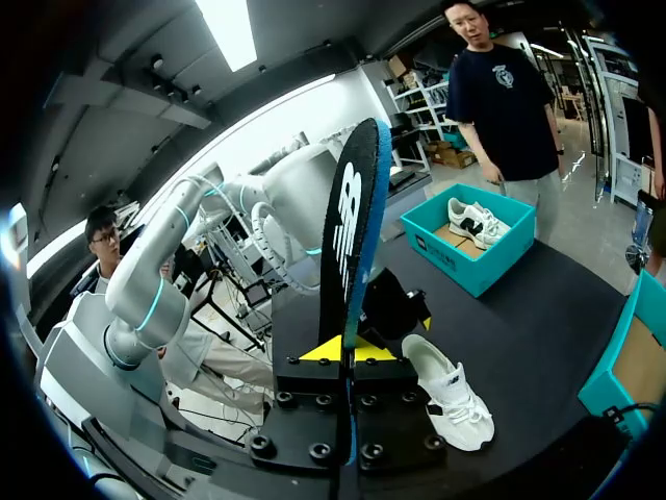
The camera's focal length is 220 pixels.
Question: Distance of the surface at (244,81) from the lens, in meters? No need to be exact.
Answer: About 3.03 m.

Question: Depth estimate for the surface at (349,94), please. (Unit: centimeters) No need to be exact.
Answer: About 381 cm.

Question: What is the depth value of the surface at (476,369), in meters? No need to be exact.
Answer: About 0.38 m.

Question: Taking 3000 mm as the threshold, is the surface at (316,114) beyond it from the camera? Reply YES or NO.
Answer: YES.

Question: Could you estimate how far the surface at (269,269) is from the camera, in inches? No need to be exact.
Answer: About 52 in.

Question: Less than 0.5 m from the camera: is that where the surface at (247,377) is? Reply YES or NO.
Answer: NO.

